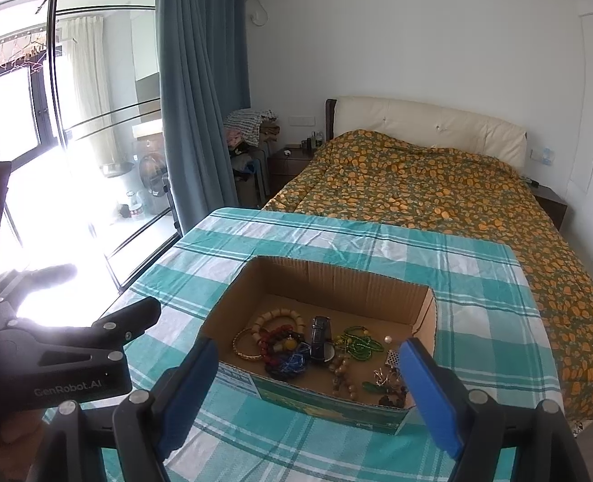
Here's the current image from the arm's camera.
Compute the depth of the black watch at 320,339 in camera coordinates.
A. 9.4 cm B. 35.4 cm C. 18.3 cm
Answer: B
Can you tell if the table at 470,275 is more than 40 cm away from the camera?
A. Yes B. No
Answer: A
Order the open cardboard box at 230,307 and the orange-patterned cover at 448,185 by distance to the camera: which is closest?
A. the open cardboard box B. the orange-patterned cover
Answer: A
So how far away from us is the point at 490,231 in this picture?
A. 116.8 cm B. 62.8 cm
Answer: A
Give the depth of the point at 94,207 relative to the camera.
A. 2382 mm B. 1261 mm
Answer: A
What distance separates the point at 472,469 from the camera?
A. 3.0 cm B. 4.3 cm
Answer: B
